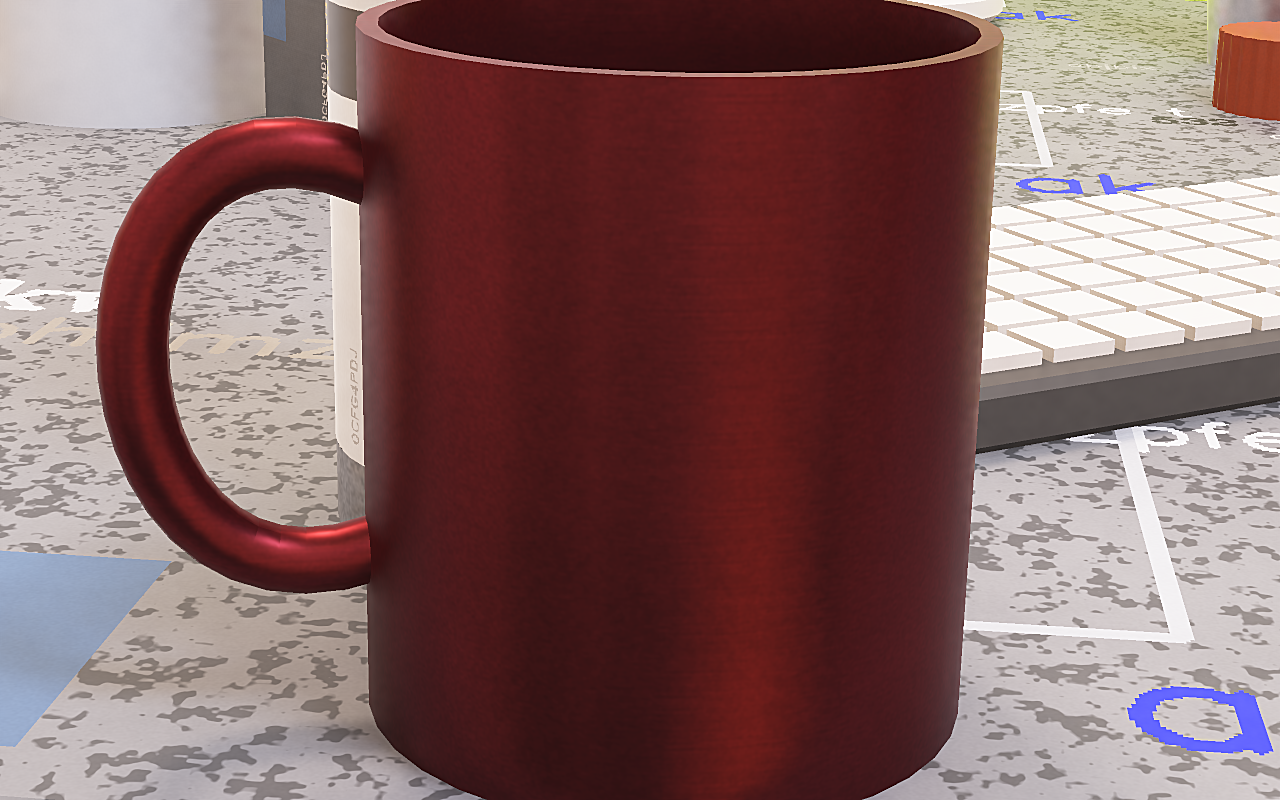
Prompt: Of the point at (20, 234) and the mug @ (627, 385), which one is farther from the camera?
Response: the point at (20, 234)

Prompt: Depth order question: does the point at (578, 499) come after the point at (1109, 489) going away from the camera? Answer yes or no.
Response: no

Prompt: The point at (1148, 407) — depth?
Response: 46.5 centimeters

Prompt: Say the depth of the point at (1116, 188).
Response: 69.1 centimeters

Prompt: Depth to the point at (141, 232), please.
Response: 30.3 centimeters

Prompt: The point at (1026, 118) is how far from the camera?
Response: 80.0 centimeters

